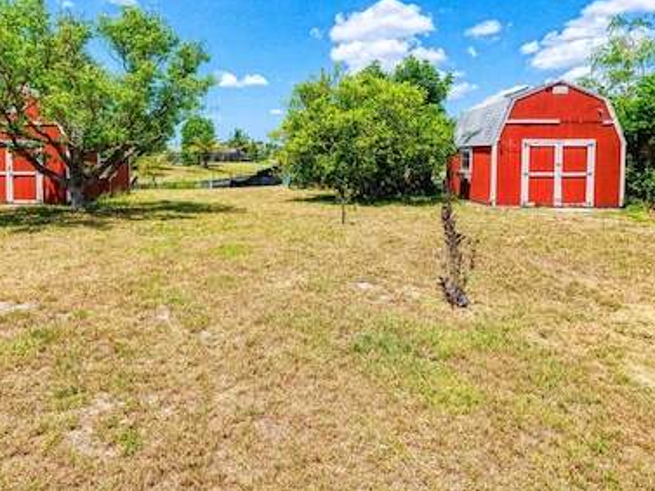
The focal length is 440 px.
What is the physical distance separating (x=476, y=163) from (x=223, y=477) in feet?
60.4

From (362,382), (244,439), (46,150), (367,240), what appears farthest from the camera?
(46,150)

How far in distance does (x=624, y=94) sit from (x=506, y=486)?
28.6m

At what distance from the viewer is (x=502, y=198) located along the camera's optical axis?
17972 mm

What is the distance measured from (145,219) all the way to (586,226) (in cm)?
1309

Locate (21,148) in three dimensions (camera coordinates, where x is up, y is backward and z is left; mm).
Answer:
(3279, -13882, 10330)

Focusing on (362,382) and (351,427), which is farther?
(362,382)

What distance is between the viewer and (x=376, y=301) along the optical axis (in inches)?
256

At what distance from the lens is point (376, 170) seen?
19.5 meters

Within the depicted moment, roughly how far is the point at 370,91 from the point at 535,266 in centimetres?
1372

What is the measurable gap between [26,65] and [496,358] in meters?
13.6

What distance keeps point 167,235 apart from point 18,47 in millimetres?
7074

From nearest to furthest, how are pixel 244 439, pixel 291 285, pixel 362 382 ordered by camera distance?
pixel 244 439 → pixel 362 382 → pixel 291 285

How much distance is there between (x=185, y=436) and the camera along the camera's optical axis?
336 cm

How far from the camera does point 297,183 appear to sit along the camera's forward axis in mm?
21458

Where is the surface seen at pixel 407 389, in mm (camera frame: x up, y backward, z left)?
(-1254, -4167, -682)

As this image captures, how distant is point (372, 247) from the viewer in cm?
1005

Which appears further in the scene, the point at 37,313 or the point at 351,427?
the point at 37,313

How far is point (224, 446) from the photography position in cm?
329

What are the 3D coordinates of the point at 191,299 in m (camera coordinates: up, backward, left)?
(-0.74, -6.24, 1.94)

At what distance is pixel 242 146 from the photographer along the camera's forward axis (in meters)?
77.2

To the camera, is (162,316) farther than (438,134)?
No

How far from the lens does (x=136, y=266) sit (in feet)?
25.7
